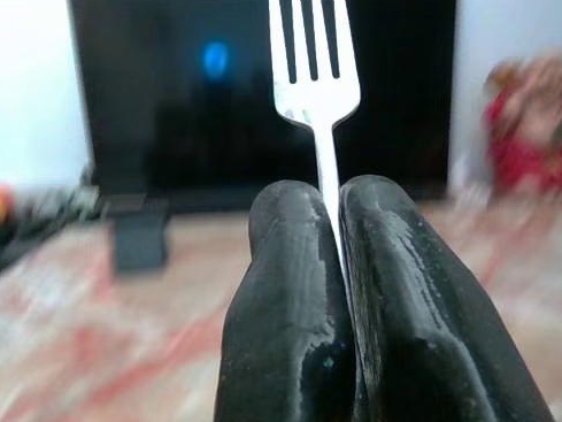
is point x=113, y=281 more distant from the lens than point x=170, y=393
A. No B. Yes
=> B.
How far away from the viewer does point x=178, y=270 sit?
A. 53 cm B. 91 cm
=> A.
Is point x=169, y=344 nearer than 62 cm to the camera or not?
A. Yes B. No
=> A.
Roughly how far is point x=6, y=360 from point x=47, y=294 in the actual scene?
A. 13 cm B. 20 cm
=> A.
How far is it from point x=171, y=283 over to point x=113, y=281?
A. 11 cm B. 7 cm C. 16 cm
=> B.
